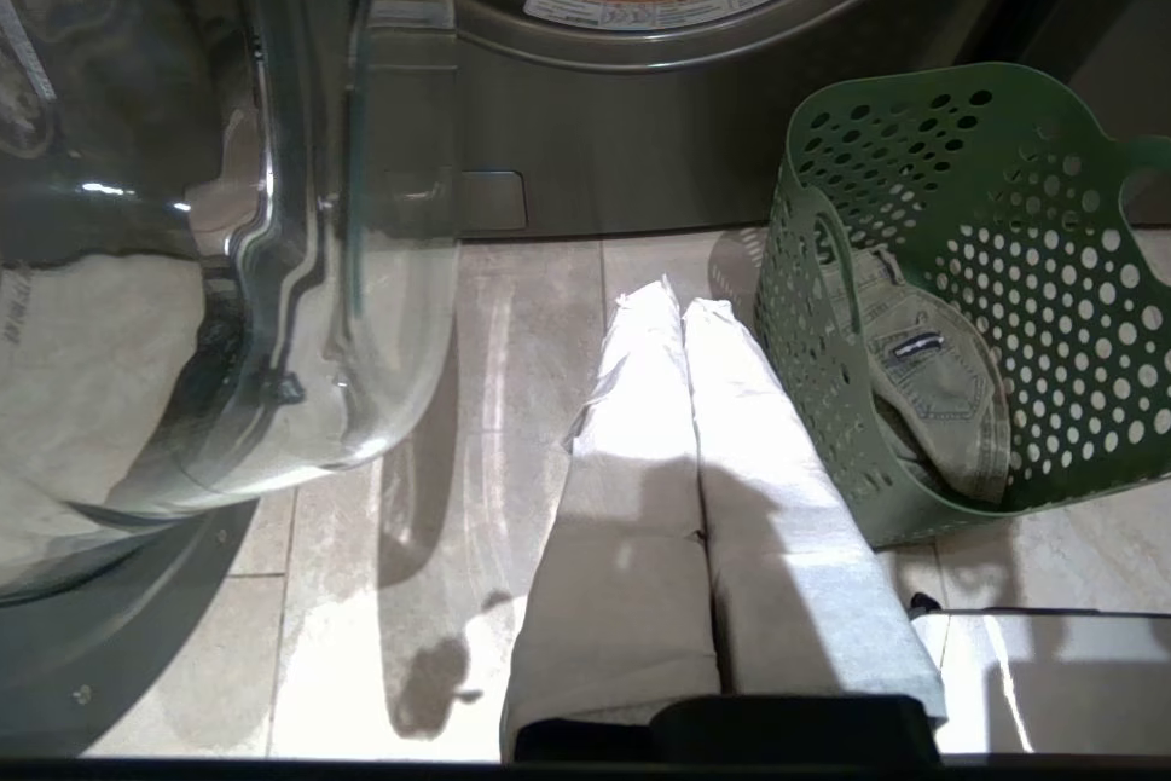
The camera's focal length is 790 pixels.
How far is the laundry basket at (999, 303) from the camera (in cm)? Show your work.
True size ~ 42.0 cm
Endpoints: (945, 70), (1047, 506)
Apparent size = sqrt((1047 - 945)**2 + (506 - 70)**2) = 448 px
Depth = focal length * true size / apparent size = 790 * 42.0 / 448 = 74.1 cm
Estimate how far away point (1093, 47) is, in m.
0.715
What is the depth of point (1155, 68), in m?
0.732
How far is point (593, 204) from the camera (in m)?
0.890
